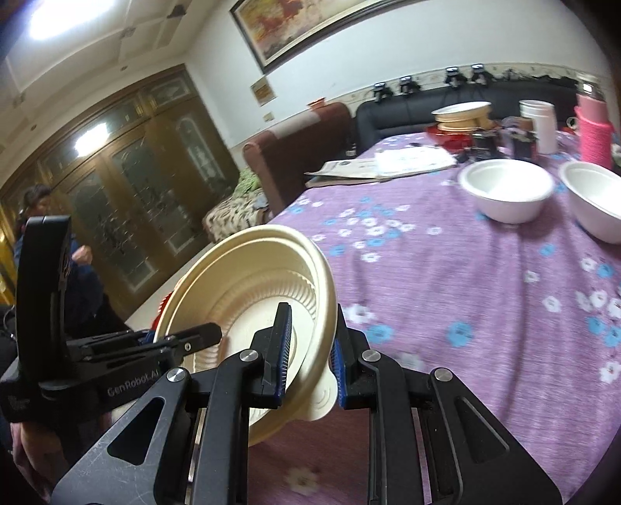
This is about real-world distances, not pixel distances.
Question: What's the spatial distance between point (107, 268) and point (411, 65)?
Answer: 136.1in

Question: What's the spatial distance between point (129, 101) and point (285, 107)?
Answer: 81.7in

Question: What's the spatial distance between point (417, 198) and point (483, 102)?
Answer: 14.3in

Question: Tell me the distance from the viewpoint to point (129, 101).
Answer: 74.5in

